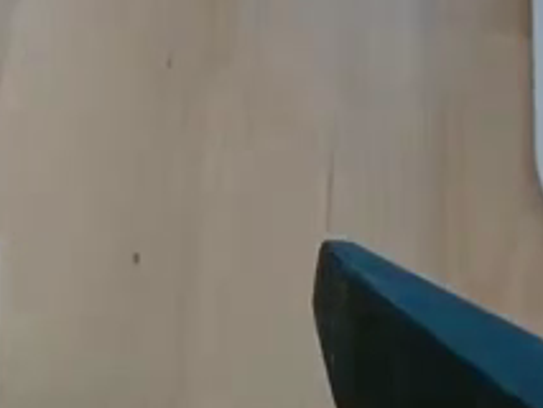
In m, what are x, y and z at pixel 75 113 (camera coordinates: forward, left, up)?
(0.178, 0.043, 0.020)

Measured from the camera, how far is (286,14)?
0.201 meters

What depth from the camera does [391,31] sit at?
8.08 inches

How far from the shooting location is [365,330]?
9.7 centimetres

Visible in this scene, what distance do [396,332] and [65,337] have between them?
87 millimetres

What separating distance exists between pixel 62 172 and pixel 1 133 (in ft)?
0.054

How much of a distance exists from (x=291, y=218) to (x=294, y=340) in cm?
2.6

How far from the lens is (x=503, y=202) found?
0.192 meters

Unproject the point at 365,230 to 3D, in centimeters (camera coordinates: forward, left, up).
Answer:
(18.2, -1.8, -0.5)

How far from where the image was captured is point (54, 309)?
0.525 feet

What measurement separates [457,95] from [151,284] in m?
0.084

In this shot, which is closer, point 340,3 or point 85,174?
point 85,174

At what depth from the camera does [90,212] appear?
0.170 meters

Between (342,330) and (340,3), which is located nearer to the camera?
(342,330)

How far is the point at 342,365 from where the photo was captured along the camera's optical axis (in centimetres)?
10.3

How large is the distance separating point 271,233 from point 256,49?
0.150 ft

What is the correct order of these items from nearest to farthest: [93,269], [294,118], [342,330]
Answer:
[342,330]
[93,269]
[294,118]

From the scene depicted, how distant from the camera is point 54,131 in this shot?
176mm

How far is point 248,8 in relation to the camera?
200mm

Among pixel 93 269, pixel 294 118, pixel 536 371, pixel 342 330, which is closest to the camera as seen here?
pixel 536 371

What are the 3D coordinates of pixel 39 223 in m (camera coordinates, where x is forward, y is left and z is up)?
(0.166, 0.048, -0.004)

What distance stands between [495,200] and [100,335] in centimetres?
8.9

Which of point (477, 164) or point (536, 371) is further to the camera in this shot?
point (477, 164)
